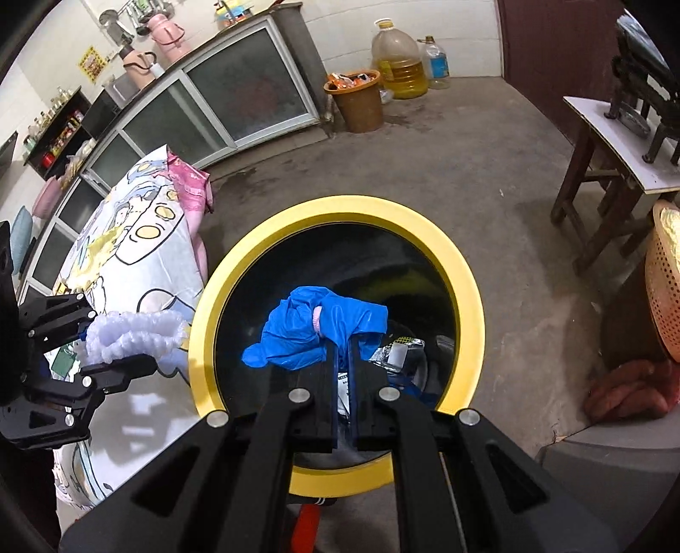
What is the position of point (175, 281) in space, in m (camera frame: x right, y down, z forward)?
(-0.241, 0.007, 0.330)

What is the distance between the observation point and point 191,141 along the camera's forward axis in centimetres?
111.6

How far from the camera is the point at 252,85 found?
0.902 m

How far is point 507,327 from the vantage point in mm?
565

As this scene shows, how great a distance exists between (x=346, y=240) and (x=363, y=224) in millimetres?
34

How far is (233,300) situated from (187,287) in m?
0.131

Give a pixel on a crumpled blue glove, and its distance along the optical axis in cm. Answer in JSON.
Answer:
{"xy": [306, 330], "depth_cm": 12.9}

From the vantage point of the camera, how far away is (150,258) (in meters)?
0.315

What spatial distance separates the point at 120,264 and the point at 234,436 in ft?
1.237

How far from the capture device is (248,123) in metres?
1.090

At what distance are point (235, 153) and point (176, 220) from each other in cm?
100.7

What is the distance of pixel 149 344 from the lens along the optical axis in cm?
10.5

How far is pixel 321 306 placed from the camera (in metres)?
0.135

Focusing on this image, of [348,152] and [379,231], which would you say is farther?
[348,152]

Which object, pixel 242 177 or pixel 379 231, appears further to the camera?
pixel 242 177

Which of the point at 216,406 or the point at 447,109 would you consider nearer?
the point at 216,406

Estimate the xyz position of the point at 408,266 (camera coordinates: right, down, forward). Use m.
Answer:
(0.069, -0.010, 0.256)

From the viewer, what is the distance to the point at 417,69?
1056mm
